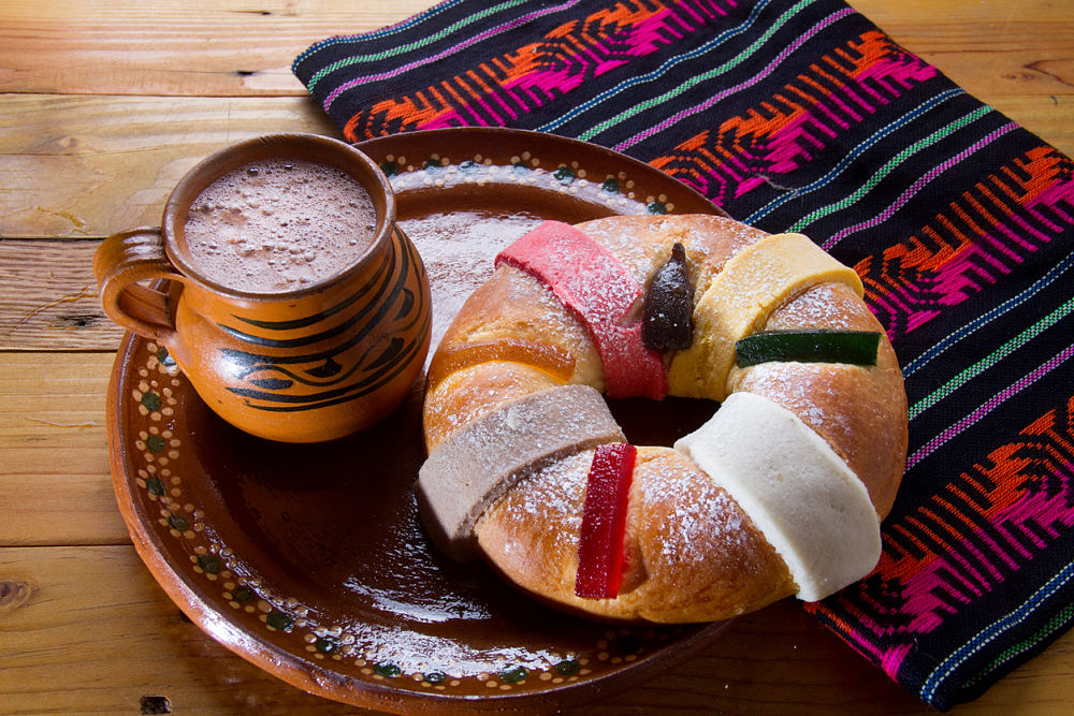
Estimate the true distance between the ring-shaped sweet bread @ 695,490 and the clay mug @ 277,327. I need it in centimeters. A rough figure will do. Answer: About 16 centimeters apart.
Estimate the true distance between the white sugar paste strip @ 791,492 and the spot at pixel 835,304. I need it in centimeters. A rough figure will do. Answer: About 9 centimeters apart.
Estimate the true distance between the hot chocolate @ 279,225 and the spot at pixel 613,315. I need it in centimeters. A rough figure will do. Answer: About 13 centimeters apart.
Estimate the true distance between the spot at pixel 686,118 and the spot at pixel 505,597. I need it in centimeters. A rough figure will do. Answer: About 28 centimeters apart.
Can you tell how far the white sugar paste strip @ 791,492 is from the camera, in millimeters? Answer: The white sugar paste strip @ 791,492 sits about 489 millimeters away.
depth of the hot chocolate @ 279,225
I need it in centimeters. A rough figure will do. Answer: About 50 centimeters from the camera.
